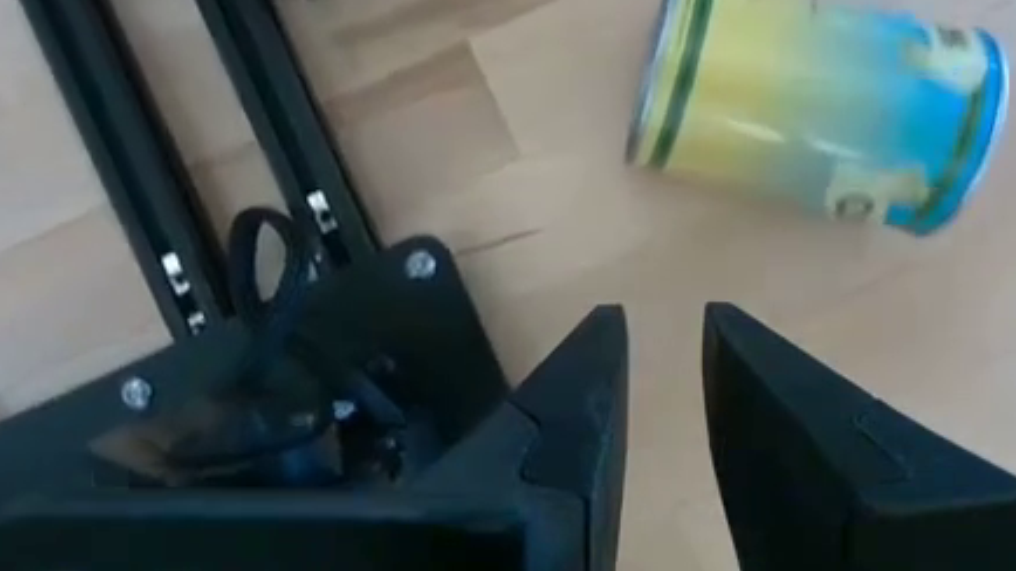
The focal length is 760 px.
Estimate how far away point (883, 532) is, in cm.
5.3
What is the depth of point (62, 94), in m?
0.259
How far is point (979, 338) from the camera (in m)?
0.279
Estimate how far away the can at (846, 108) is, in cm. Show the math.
Actual span ≈ 9.8 cm
Opposite edges: (649, 62), (990, 143)
Span in pixels = √((990 − 649)² + (143 − 62)²) = 350 px
Distance = focal length × actual span / span in pixels = 760 × 9.8 / 350 = 21.3 cm
